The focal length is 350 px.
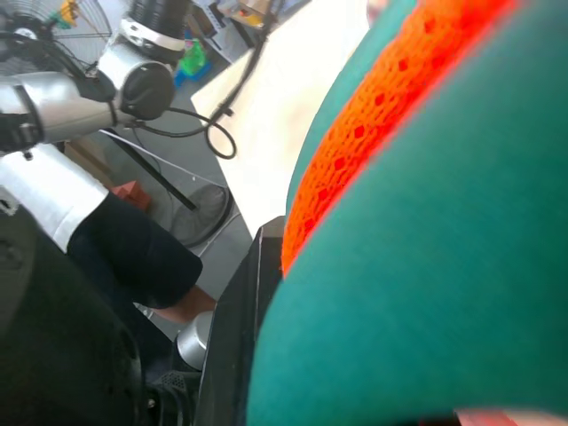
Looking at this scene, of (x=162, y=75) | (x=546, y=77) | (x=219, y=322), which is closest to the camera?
(x=546, y=77)

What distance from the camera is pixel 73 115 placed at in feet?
1.131

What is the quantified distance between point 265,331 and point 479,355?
0.115ft

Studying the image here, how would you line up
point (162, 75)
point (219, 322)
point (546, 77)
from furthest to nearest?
point (162, 75) > point (219, 322) > point (546, 77)

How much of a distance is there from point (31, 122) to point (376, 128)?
367 millimetres

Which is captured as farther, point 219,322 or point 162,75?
point 162,75

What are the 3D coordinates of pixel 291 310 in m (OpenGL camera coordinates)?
(0.002, -0.017, -0.062)

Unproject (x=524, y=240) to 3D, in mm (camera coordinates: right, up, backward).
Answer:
(36, -4, -50)

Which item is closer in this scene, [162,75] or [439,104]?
[439,104]

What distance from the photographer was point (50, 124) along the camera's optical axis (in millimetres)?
334

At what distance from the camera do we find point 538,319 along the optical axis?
4.9 centimetres

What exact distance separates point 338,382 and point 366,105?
0.048m

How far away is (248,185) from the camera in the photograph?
49.4cm

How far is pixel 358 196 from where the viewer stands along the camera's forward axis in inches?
2.27

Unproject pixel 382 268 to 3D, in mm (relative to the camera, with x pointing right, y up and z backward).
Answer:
(16, -9, -55)

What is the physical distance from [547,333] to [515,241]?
0.044 feet

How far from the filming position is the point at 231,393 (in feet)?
0.199

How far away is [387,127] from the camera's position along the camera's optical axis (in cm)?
6.1

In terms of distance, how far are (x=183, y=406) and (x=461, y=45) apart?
15.56 inches

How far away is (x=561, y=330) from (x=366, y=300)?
2.7cm

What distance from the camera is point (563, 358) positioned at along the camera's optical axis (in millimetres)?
48

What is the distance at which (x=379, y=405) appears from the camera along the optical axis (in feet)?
0.181
